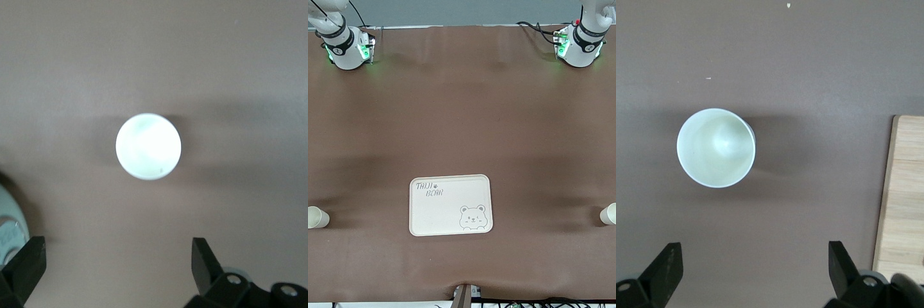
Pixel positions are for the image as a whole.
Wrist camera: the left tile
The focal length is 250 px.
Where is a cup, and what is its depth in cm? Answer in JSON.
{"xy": [148, 145], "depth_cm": 34.2}
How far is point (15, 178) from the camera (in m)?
0.41
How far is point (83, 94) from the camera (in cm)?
37.1
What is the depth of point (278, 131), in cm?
35.4
